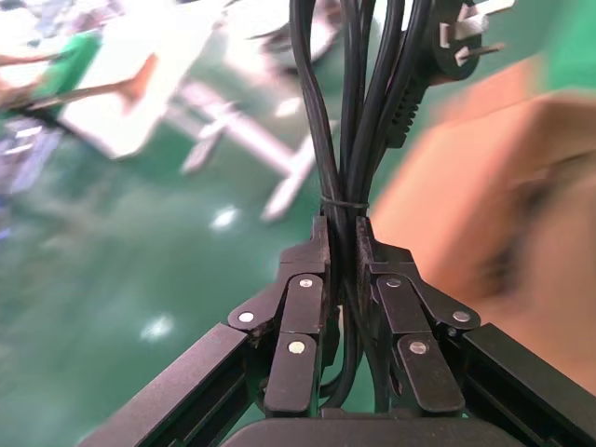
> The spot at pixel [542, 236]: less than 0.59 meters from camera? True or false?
true
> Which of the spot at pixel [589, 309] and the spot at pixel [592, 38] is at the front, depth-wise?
the spot at pixel [589, 309]
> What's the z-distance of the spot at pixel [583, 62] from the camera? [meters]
about 0.369 meters
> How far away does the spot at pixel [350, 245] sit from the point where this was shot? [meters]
about 0.158 meters
